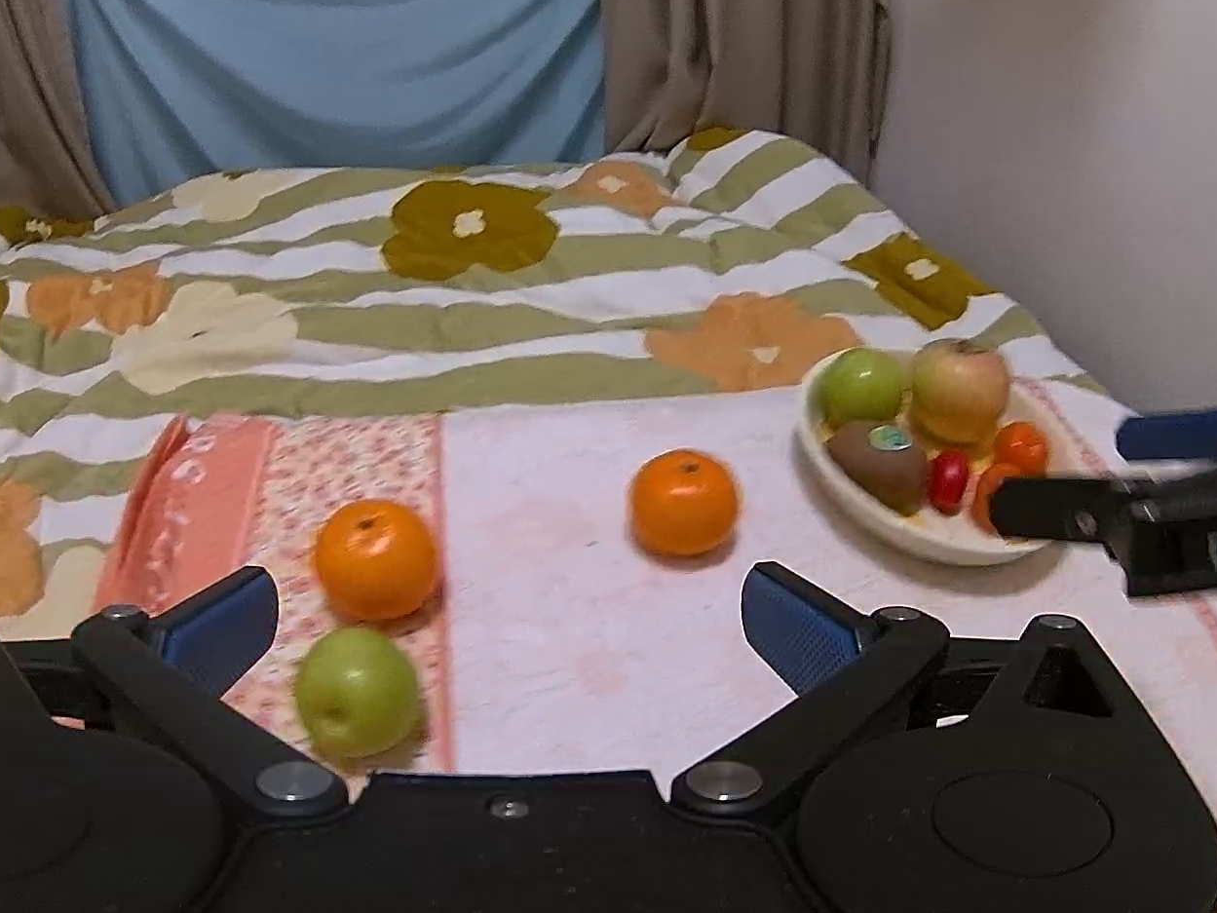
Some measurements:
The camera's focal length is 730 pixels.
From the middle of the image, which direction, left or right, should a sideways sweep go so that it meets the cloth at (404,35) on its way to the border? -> left
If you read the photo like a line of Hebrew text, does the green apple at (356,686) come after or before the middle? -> after
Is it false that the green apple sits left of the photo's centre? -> no
